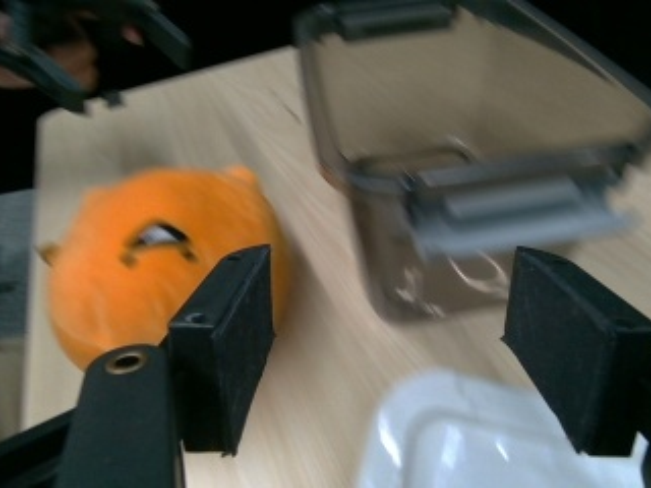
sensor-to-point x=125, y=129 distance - 50.7 cm
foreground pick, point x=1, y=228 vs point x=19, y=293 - Point x=19, y=293
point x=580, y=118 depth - 24.5 cm
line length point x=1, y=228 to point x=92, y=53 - 146.0 cm
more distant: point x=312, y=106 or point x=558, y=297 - Point x=312, y=106
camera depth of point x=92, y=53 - 36.3 cm
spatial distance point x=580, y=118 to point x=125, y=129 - 45.8 cm
